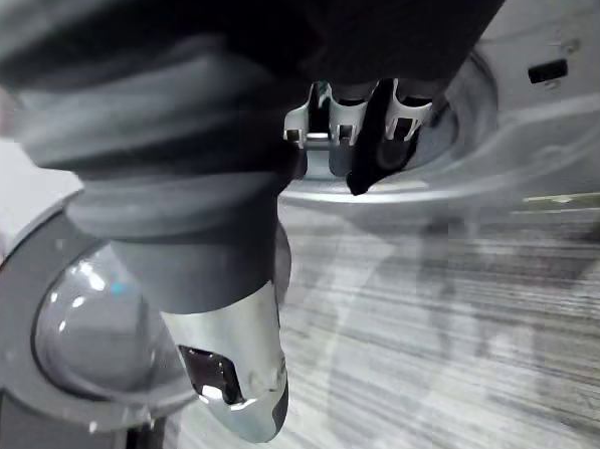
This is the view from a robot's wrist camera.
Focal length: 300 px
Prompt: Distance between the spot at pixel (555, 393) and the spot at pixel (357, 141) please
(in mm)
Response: About 577 millimeters apart.

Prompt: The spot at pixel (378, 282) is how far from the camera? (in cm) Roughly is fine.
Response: Its depth is about 68 centimeters.

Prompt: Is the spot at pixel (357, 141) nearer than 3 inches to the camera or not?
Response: no

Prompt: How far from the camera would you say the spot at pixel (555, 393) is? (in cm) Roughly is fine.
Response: The spot at pixel (555, 393) sits about 47 centimeters away.

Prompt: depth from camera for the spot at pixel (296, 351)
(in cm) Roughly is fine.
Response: Approximately 83 centimeters.

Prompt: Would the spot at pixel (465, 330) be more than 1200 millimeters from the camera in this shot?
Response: no

